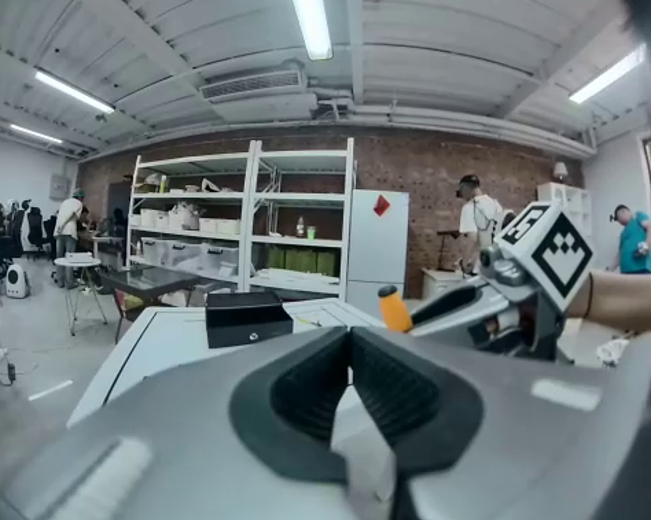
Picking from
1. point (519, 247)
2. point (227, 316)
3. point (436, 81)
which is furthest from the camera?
point (436, 81)

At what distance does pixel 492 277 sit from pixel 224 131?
3630 mm

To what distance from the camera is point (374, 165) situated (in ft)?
7.78

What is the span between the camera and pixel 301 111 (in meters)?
2.16

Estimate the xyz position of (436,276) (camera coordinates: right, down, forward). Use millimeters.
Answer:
(1120, 196, 1966)

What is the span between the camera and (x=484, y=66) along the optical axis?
121.2 cm

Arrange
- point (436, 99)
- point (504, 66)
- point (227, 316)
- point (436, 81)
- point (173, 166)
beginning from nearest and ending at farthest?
point (227, 316)
point (504, 66)
point (436, 81)
point (436, 99)
point (173, 166)

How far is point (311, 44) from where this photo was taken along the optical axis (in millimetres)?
1058

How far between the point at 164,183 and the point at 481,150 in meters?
4.31

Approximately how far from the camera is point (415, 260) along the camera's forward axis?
2.43 metres

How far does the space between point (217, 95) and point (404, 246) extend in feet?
8.90

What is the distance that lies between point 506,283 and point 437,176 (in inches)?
104.61

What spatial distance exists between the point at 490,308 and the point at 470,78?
282.8 centimetres

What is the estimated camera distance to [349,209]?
72.78 inches

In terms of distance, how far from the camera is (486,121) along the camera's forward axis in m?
1.67

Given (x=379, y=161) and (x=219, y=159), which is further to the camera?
(x=379, y=161)

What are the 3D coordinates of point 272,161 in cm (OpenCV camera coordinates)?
(-60.1, -107.1, 208.7)

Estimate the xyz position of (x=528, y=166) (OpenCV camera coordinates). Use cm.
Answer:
(293.0, -123.8, 199.6)

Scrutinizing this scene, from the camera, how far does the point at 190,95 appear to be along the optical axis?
2.15 m

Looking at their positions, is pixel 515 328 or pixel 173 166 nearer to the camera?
pixel 515 328

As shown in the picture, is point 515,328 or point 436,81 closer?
point 515,328

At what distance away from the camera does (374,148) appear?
7.682ft

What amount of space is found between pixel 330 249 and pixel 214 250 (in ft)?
4.01
